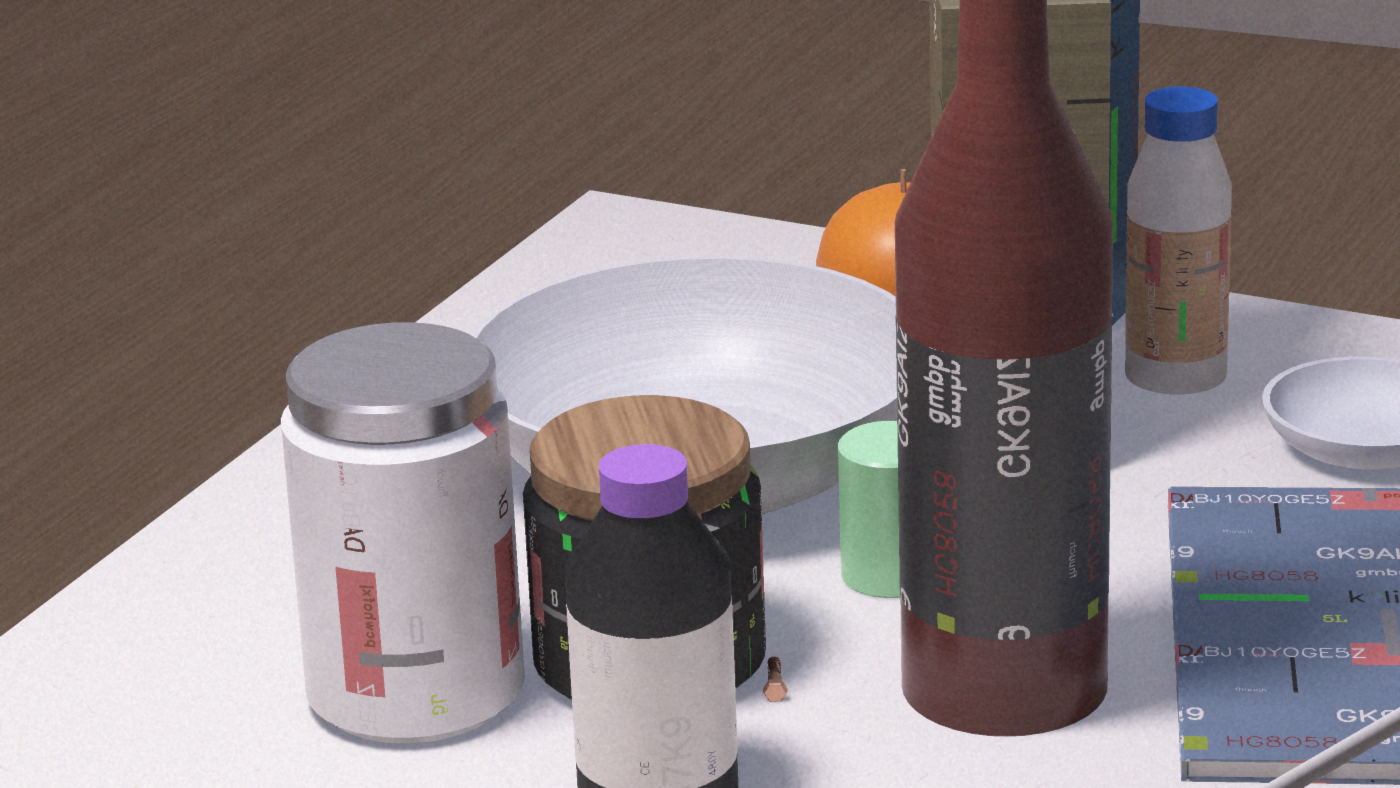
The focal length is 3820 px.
Seen from the camera, pixel (786, 441) lies at a depth of 147 centimeters.
The depth of the bowl at (711, 351) is 163 centimeters.
Looking through the camera, the bottle at (1178, 248) is about 160 centimeters away.
Pixel (890, 158) appears at a camera distance of 417 centimeters.
Seen from the camera, the bolt at (774, 681) lies at a depth of 140 centimeters.
Out of pixel (378, 201) and pixel (527, 679), closest to the camera is pixel (527, 679).
The real-world distance between the bottle at (1178, 248) and the bolt at (774, 681) is approximately 31 centimeters.
